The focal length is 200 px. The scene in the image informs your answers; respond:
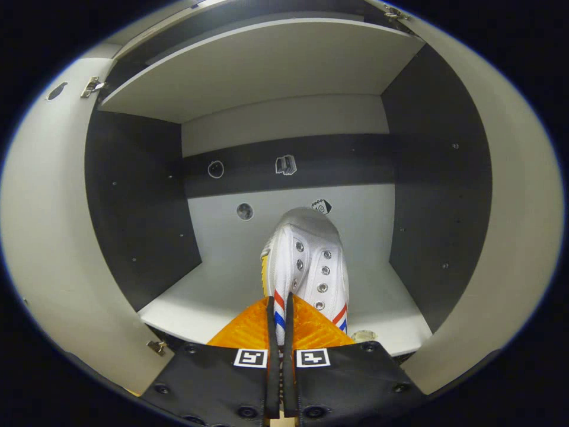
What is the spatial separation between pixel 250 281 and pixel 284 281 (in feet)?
0.89

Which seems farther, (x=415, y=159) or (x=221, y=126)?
(x=221, y=126)

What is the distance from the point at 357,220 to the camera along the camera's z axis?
0.39 m

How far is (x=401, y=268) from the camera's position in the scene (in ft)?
1.02

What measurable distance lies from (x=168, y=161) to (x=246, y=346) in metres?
0.45

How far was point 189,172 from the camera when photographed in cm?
42.2

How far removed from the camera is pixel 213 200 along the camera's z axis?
42.9cm

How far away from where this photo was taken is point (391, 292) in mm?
274

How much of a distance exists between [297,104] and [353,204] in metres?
0.27

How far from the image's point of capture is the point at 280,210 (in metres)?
0.41

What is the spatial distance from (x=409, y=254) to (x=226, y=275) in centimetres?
38.9

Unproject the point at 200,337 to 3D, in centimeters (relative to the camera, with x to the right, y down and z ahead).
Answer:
(-12.0, 20.1, 19.7)

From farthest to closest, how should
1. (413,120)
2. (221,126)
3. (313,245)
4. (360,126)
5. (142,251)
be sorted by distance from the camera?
(221,126)
(360,126)
(142,251)
(413,120)
(313,245)

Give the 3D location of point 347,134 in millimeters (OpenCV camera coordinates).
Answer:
(130, -185, 347)

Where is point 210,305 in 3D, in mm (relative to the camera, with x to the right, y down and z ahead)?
(-132, 186, 284)

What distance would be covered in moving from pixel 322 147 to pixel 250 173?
0.17 metres

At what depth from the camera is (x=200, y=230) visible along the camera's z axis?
45.7 cm

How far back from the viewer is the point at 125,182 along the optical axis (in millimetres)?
249

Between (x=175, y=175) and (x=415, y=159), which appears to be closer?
(x=415, y=159)

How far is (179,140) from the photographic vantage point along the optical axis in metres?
0.41

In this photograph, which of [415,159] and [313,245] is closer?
[313,245]

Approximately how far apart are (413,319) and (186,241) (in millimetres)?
508

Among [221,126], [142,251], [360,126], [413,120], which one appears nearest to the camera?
[413,120]
